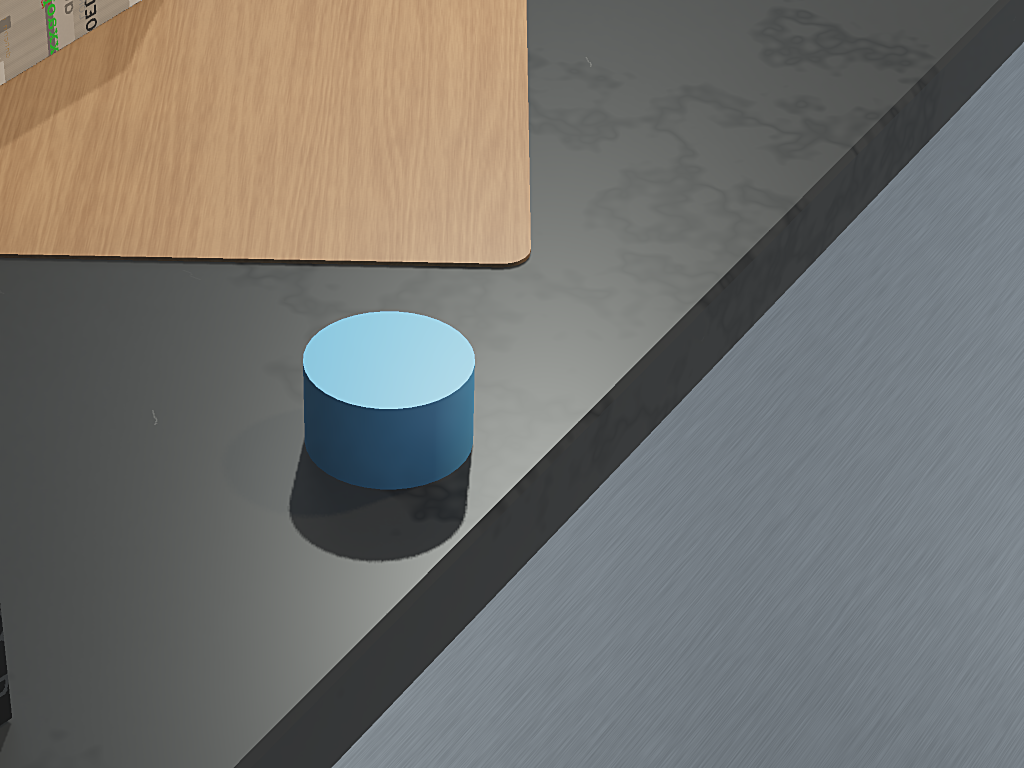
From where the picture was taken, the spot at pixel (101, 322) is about 29 inches away.
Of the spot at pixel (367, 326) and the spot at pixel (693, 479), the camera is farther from the spot at pixel (693, 479).
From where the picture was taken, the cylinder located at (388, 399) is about 27 inches away.
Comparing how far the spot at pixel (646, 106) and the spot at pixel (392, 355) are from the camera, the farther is the spot at pixel (646, 106).
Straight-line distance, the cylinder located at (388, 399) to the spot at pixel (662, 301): 4 inches.
